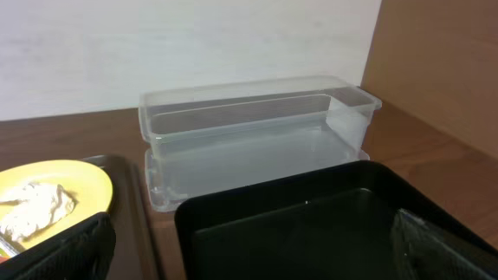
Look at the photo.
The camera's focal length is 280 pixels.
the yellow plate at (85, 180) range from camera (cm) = 36.8
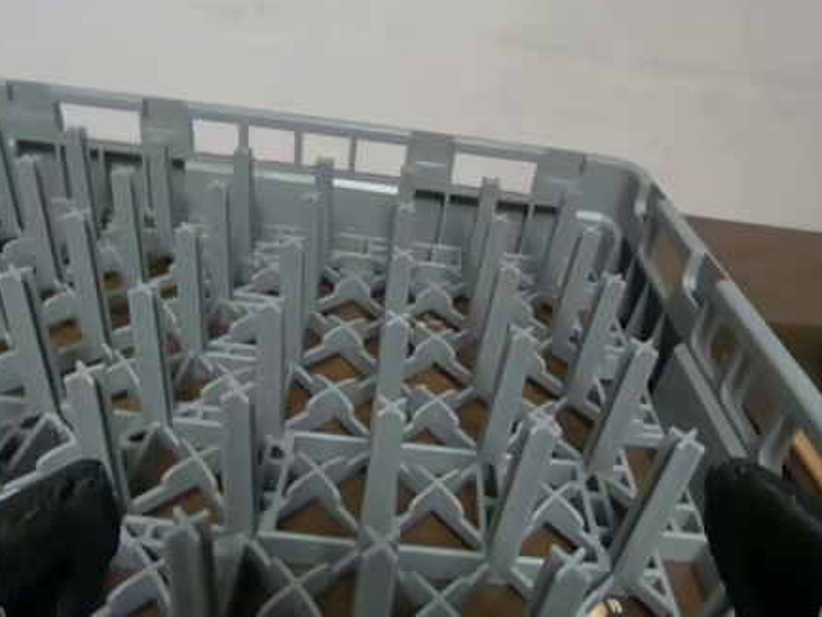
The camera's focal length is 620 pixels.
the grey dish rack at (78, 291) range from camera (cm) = 31.5
